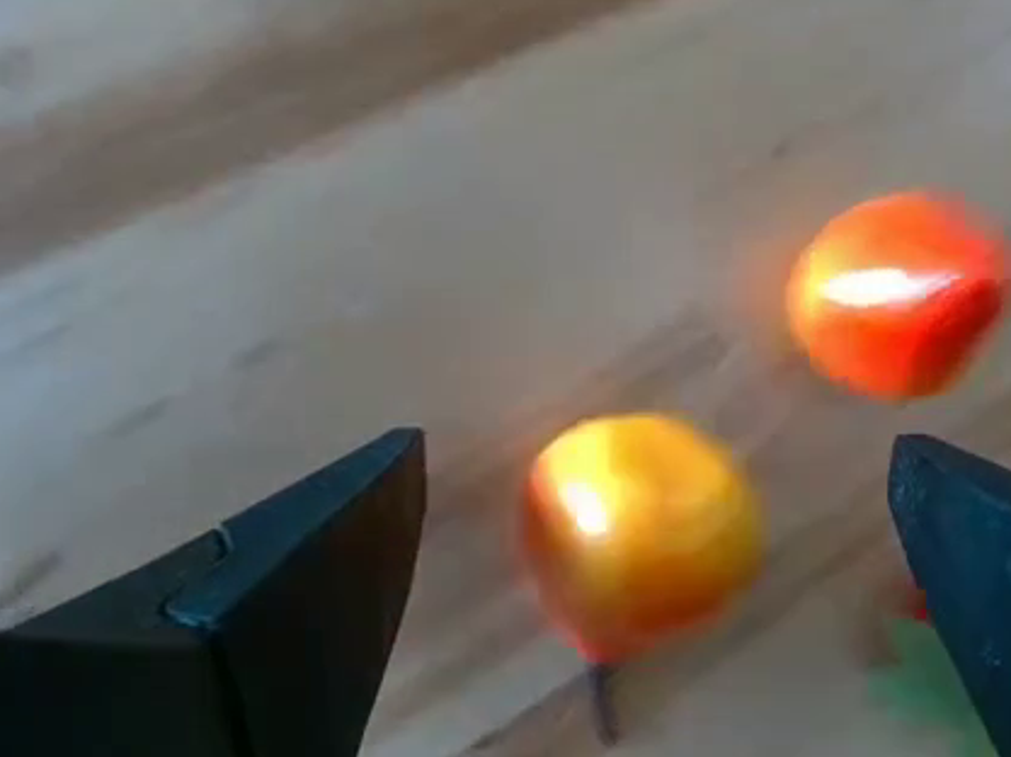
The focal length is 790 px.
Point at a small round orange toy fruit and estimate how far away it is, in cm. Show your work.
Position in the image: (903, 280)
Endpoints: (835, 379), (955, 206)
Size in the image = √((955 - 835)² + (379 - 206)²) = 211 px
True size ≈ 3.1 cm
Depth = focal length × true size / size in the image = 790 × 3.1 / 211 = 11.6 cm
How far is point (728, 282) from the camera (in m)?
0.13
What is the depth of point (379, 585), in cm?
8.9
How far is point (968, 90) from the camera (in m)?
0.14
